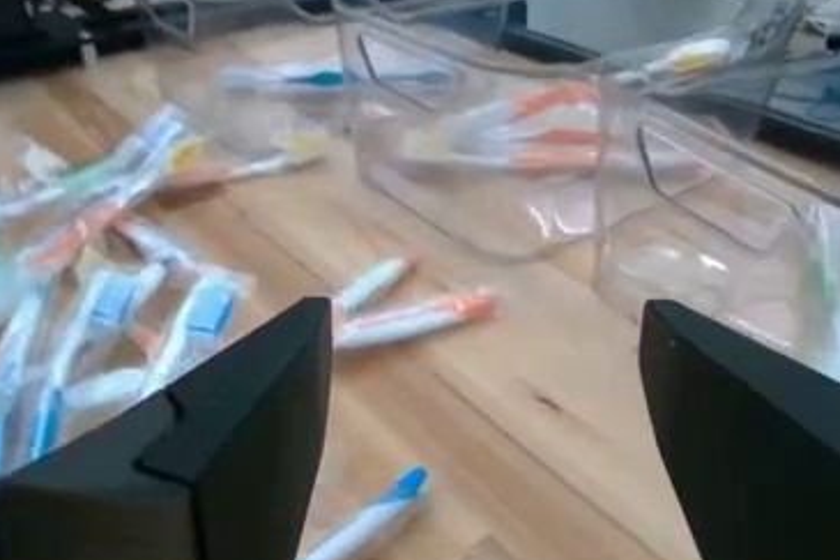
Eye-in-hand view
Input: how much do we translate the arm in the plane at right angles to the fingers to target the toothbrush at (394,508)
A rough figure will do.
Output: 2 centimetres to the left; 12 centimetres down.
Input: The toothbrush at (394,508) — how far ahead of the fingertips along the approach axis? A rough figure will do.
Output: 9 centimetres.
